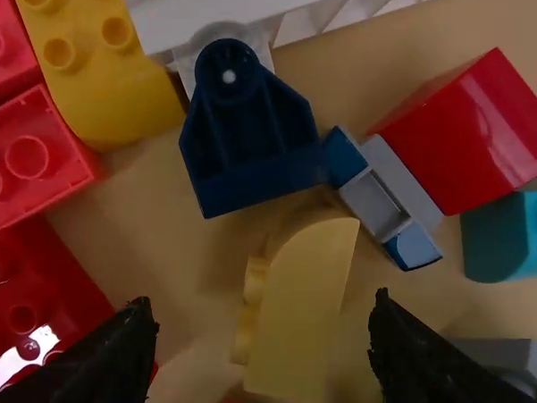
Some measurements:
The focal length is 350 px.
Input: If a sheet slid horizontally across the camera's lens and covered the pale yellow curved block at (301, 309) before the yellow studded block at (98, 73), which side did it come in from, left or right?
Output: right
Input: Suppose someone pokes the yellow studded block at (98, 73) so it slides right in the picture; does it go away from the centre or toward the centre of the frame?
Output: toward the centre
